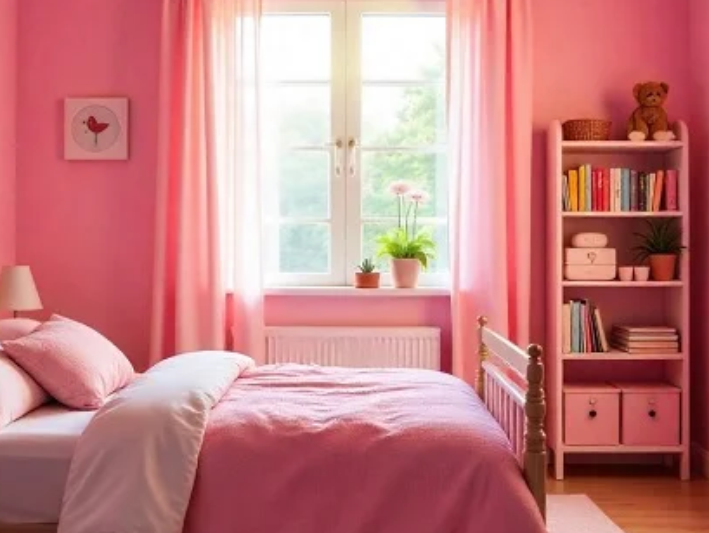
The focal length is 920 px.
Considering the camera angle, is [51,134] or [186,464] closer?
[186,464]

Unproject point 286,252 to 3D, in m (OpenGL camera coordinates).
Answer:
(-0.37, 0.08, -5.02)

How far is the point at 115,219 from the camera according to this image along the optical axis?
4.89 metres

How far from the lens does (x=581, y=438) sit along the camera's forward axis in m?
4.59

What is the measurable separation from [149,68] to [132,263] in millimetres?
1037

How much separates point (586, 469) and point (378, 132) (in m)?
2.10

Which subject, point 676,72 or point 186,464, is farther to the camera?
point 676,72

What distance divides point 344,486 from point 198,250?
2.36m

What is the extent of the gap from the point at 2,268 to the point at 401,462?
2.76 meters

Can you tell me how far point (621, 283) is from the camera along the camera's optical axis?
4604mm

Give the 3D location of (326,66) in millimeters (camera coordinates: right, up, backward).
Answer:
(-151, 1086, -5006)

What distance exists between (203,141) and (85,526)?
99.8 inches

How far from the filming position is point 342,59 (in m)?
4.98

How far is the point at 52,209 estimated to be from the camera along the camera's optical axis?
16.0 ft

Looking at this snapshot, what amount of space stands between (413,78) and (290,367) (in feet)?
6.53

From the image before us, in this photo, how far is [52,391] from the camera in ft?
10.4

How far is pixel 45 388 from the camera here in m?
3.19

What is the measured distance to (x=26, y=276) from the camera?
163 inches

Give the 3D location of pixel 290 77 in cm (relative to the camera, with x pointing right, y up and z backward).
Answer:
(-35, 103, -501)

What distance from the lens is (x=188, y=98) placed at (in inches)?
184
